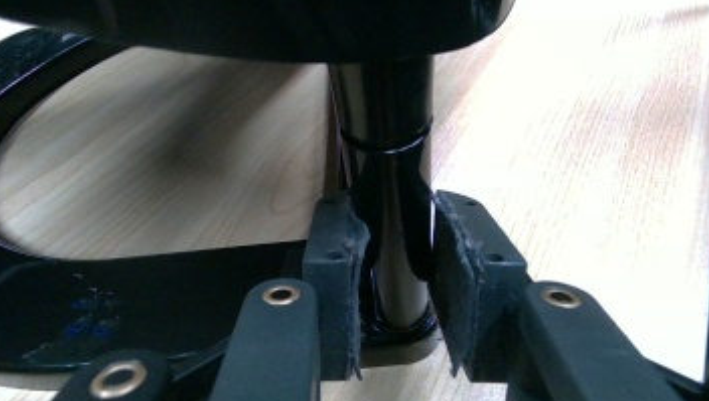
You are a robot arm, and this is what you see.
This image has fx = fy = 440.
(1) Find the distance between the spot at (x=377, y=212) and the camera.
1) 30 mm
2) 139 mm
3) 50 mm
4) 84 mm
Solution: 4
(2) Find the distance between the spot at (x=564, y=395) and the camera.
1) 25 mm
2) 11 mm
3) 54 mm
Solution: 3
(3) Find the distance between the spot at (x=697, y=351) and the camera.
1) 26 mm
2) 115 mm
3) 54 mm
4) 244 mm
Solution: 2
